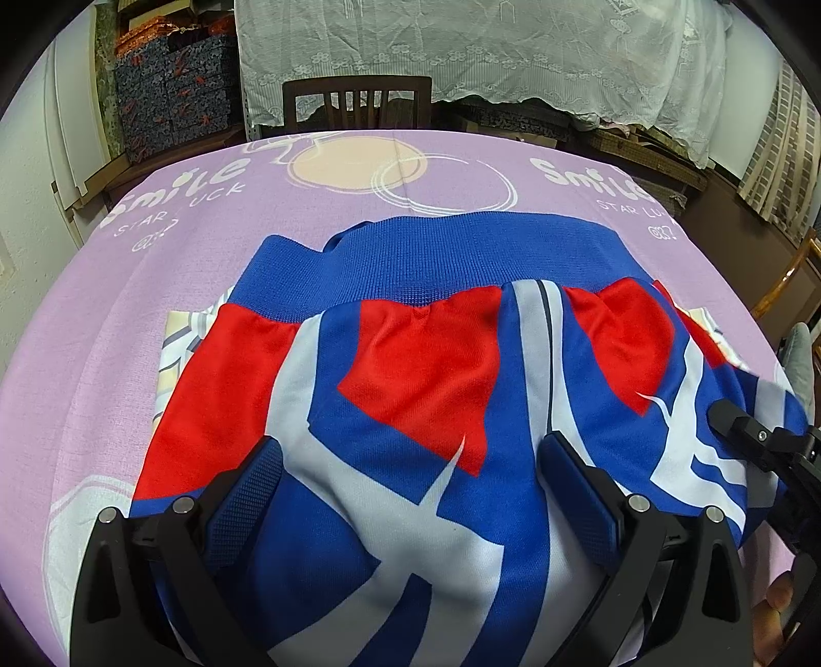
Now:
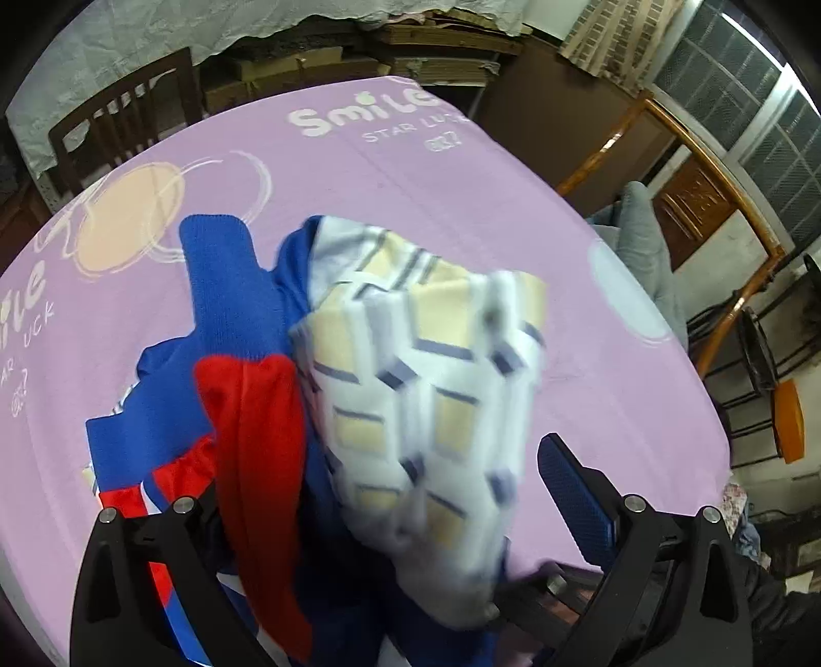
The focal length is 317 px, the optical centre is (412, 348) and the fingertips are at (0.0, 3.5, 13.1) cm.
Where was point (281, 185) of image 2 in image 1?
[528, 201]
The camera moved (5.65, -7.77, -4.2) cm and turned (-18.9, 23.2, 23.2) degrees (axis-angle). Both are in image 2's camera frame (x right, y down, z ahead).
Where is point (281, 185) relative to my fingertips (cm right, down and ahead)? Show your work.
In image 1: (528, 201)
Lens distortion: large, but it has little effect on this depth
With the camera's turn undone = (528, 201) rotated by (18.9, -23.2, -23.2) degrees = (303, 36)
Disparity in y = 36 - 185 = -149 px
Pixels from centre = 36 - 348 = -312 px
Depth = (focal length * move down - pixels from centre * move ahead) / disparity = (317 * (-7.77) - (-312) * (-4.2)) / (-149) = (-2463.09 - 1310.4) / (-149) = -3773.49 / (-149) = 25.3 cm
Right of the camera ~ -12.4 cm
Down from the camera ~ -15.4 cm
From the fingertips = (right, down, depth) - fingertips = (-12.4, -15.4, 25.3) - (0.0, 3.5, 13.1) = (-12.4, -18.9, 12.2) cm
Would the fingertips close on that exact spot? no
